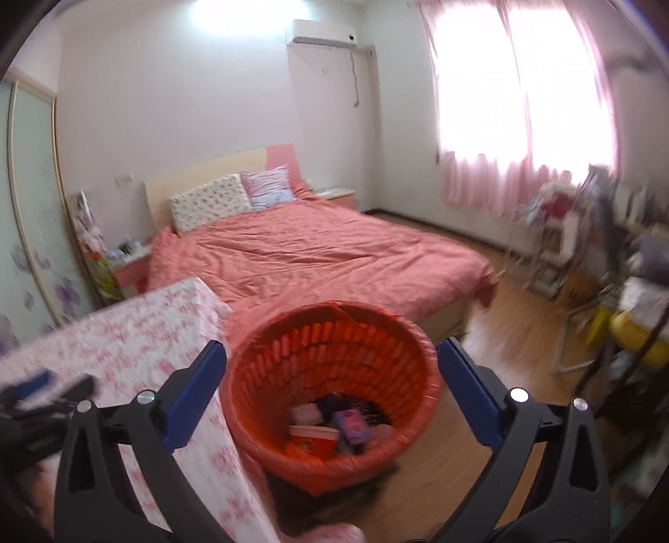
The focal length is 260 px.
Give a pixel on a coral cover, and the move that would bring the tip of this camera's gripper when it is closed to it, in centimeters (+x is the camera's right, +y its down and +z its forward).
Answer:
(318, 255), offset (-6.8, -12.1, 108.6)

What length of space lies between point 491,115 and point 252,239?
7.157 ft

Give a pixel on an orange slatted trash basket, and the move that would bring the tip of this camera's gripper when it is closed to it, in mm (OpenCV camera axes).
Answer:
(334, 347), offset (3, 96, 316)

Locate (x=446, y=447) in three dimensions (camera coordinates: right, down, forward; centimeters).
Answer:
(44.0, 67.8, 75.2)

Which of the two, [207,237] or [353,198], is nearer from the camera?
[207,237]

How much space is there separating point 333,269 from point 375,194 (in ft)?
7.979

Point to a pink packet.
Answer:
[353, 424]

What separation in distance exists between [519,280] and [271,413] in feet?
6.644

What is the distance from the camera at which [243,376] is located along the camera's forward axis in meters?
0.329

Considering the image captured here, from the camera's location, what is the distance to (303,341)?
16.90 inches

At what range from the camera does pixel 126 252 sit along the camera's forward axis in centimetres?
170.6

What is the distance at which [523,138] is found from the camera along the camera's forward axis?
1.420m

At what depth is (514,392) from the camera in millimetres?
64

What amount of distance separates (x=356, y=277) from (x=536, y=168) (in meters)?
1.813

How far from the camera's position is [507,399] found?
0.063 meters

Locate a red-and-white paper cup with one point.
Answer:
[311, 443]

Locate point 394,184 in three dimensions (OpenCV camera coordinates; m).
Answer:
(0.750, -1.068, 2.911)

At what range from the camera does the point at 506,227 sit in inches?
76.29

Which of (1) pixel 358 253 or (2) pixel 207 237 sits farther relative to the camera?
(2) pixel 207 237

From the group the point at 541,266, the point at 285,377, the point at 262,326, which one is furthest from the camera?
the point at 541,266

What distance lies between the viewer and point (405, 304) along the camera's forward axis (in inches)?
32.13
